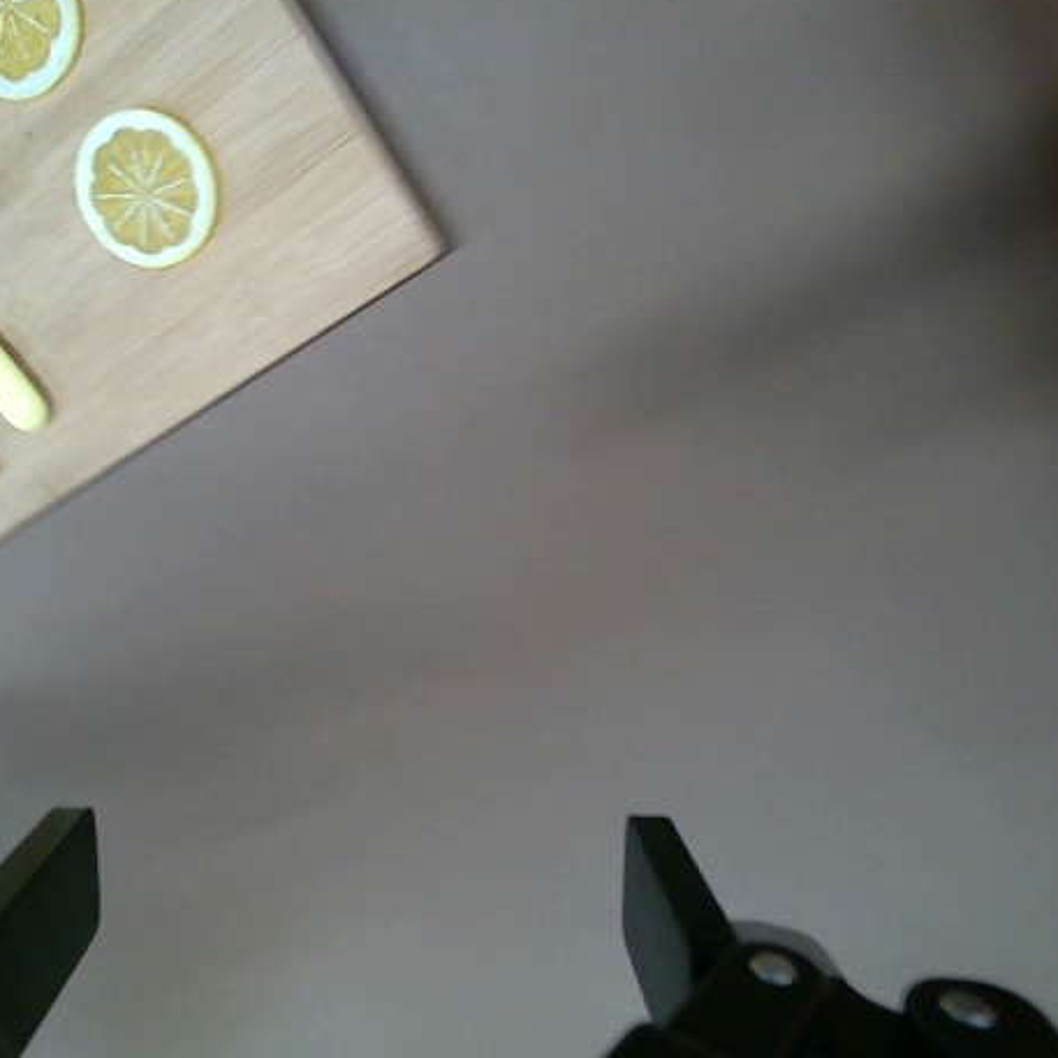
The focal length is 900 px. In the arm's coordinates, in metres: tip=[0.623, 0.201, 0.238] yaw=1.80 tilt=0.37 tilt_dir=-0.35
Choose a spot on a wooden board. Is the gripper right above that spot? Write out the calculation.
Wooden board: pixel (197, 33)
Going straight down, the gripper lands at: (513, 415)
Gap right in the picture: about -0.117 m
Gap up in the picture: about 0.146 m
Picture right, in the arm's axes = (cos(yaw), sin(yaw)) = (cos(1.80), sin(1.80)) = (-0.227, 0.974)
Picture up, in the arm's axes = (-sin(yaw), cos(yaw)) = (-0.974, -0.227)
Move = gap right * picture right + gap up * picture up = -0.117 * (-0.227, 0.974) + 0.146 * (-0.974, -0.227) = (-0.116, -0.147) m
New position = tip + move = (0.623, 0.201) + (-0.116, -0.147) = (0.507, 0.054) m
Length of the move = sqrt((-0.116)^2 + (-0.147)^2) = 0.187 m
Lined up (within 0.02 m)? 0.187 >= 0.02, so no
